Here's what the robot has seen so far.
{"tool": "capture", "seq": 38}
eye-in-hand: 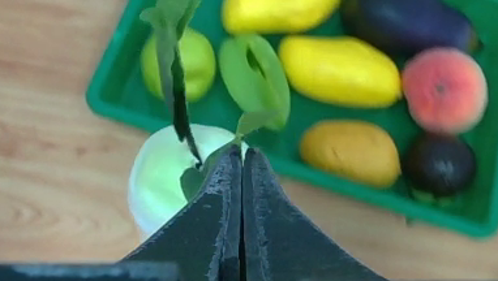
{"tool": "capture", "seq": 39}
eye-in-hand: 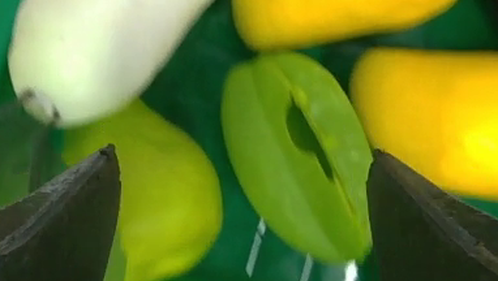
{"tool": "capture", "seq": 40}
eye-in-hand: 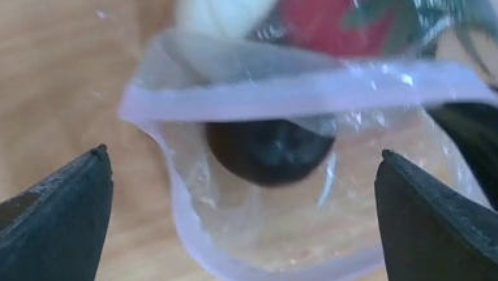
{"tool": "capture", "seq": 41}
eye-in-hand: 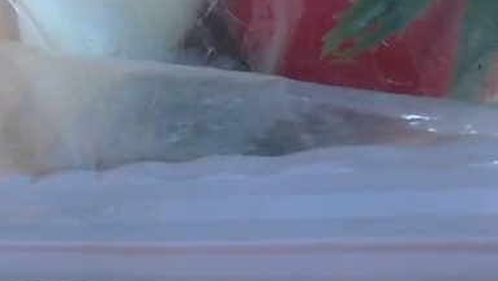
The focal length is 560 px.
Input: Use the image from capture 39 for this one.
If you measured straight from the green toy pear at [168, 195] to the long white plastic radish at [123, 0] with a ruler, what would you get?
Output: They're about 7.3 centimetres apart.
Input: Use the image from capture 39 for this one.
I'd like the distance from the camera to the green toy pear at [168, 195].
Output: Roughly 21.2 centimetres from the viewpoint.
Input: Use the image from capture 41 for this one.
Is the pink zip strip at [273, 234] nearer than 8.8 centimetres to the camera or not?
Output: yes
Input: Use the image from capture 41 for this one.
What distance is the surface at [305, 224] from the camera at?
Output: Somewhere near 6.5 centimetres.
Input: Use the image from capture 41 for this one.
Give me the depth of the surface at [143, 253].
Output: Its depth is about 6.7 centimetres.
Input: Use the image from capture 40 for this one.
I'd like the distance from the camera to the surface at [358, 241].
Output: The surface at [358, 241] sits about 35.3 centimetres away.
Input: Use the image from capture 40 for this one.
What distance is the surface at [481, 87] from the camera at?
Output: Roughly 20.9 centimetres from the viewpoint.
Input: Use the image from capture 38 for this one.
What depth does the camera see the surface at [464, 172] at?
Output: Maybe 49.6 centimetres.
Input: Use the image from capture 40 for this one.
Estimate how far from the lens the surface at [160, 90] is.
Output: I'd say 20.4 centimetres.
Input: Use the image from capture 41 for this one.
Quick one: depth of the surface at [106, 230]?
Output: The depth is 7.1 centimetres.
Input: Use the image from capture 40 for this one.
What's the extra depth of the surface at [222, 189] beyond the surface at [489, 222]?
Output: That's about 21.3 centimetres.
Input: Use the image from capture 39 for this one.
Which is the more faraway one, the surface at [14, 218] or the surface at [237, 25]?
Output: Probably the surface at [237, 25].
